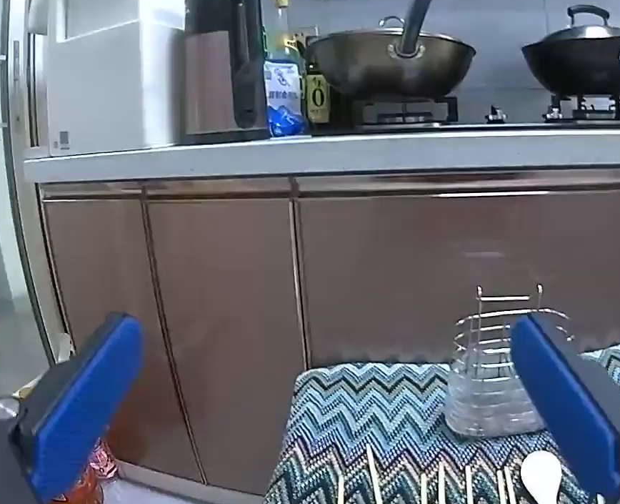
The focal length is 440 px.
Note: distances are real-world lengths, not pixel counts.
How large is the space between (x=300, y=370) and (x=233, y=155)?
360 mm

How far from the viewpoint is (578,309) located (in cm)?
57.0

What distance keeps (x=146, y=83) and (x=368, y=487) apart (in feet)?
2.121

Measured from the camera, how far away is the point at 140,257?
28.35 inches

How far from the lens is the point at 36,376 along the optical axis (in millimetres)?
987

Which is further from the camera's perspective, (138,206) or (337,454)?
(138,206)

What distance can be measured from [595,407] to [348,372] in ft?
1.940

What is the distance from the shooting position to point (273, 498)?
40.4 cm

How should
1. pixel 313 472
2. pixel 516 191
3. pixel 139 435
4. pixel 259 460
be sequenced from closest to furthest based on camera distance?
pixel 313 472 < pixel 516 191 < pixel 259 460 < pixel 139 435

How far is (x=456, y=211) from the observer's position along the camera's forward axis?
569mm

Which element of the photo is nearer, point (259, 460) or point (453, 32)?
point (259, 460)

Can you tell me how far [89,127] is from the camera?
67.6 centimetres

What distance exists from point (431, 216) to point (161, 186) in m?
0.415

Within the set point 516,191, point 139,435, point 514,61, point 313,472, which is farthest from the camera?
point 514,61

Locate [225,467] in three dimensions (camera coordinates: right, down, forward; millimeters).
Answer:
(-179, 460, 840)

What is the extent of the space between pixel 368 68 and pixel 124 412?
2.850ft

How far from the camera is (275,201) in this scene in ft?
2.057

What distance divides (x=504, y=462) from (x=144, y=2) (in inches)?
32.90

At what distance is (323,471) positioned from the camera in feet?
1.457

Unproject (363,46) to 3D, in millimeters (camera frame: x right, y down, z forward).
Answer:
(90, -346, 684)

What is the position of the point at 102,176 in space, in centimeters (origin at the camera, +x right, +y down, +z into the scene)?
(-35.7, -11.8, 68.5)

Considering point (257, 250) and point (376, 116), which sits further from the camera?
point (376, 116)

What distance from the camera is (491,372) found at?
43.1cm
